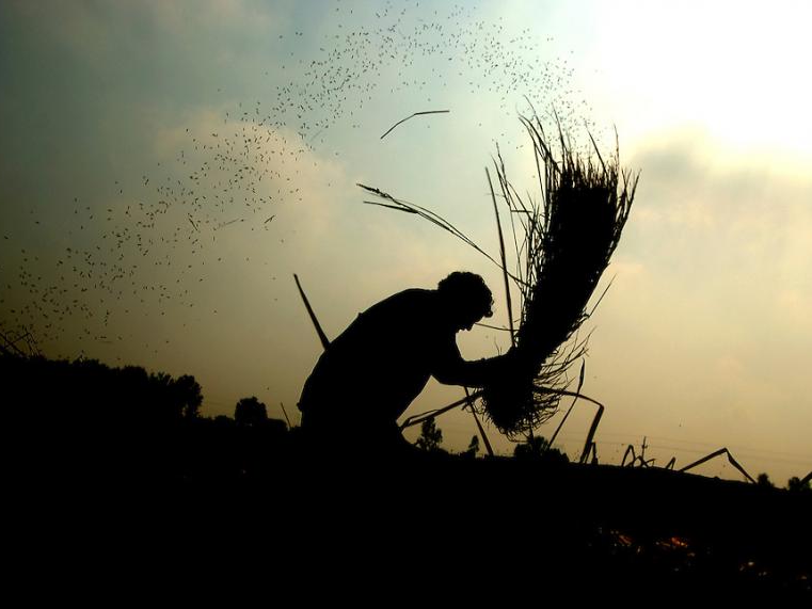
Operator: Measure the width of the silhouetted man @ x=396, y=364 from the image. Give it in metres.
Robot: About 0.43 metres.
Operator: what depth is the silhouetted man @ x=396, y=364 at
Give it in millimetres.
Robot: About 2720 millimetres.
